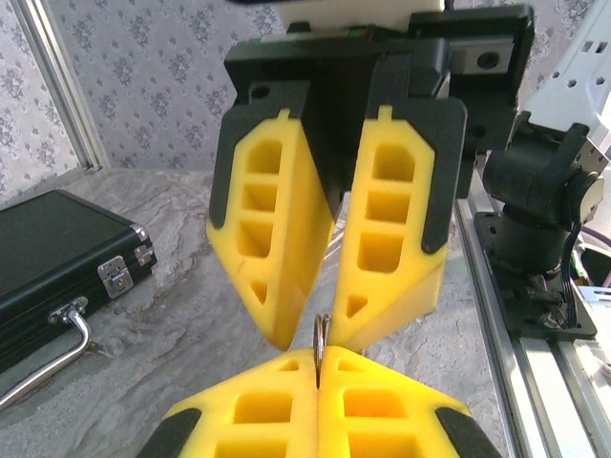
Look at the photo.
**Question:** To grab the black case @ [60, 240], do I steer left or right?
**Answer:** That's left.

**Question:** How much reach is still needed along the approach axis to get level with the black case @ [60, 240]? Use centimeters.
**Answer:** Looks like 26.8 cm.

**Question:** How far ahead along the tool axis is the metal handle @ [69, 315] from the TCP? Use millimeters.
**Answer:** About 203 mm along the axis.

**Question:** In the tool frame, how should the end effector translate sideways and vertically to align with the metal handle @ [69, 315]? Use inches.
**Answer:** It's 8.9 in to the left and 5.8 in down.

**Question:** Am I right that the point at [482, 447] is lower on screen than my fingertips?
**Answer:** Yes.

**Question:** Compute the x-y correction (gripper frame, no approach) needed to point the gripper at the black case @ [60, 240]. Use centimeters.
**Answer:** To center the black case @ [60, 240] on the tool axis, the gripper moves 26.2 cm to the left and 10.4 cm down.

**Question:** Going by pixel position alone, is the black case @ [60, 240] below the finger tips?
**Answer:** No.

